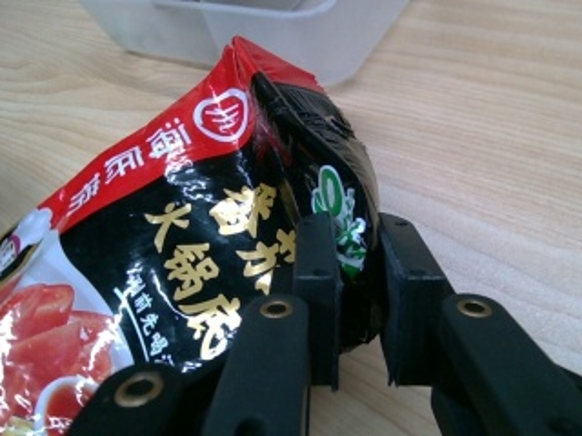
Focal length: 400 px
Question: From the spot at (497, 158), how far is the spot at (359, 117)?
(A) 33 millimetres
(B) 72 millimetres
Answer: B

Question: How distant is the spot at (510, 128) from the spot at (335, 26)?
(A) 547 millimetres
(B) 95 millimetres
(C) 305 millimetres
(D) 171 millimetres
Answer: B

Question: Say which is nearer to the lens: the spot at (168, 329) or the spot at (328, 404).
(A) the spot at (328, 404)
(B) the spot at (168, 329)
Answer: B

Question: Camera distance of the spot at (359, 117)?
(A) 205 millimetres
(B) 341 millimetres
Answer: A

Question: Which one is deeper in the image, the spot at (455, 75) or the spot at (497, 158)?
(A) the spot at (455, 75)
(B) the spot at (497, 158)
Answer: A

Question: Tell me the distance from the viewpoint to the spot at (335, 26).
(A) 715 millimetres
(B) 1392 millimetres
(C) 189 millimetres
(D) 367 millimetres
Answer: C

